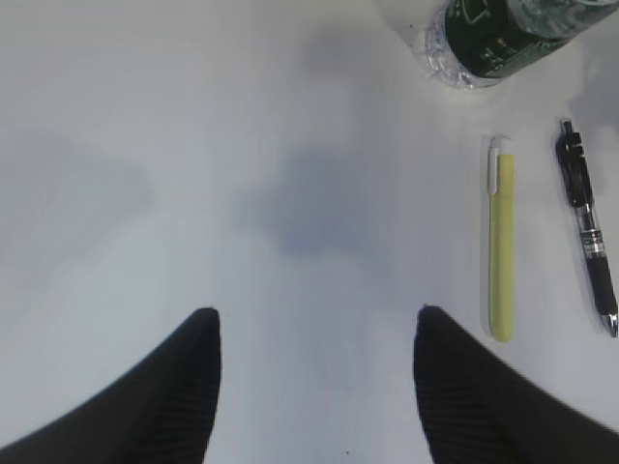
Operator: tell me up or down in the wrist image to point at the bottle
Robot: up
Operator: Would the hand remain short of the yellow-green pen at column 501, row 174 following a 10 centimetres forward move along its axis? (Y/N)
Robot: Y
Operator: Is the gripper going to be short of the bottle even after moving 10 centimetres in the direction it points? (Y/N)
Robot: Y
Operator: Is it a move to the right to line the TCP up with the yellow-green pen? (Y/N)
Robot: Y
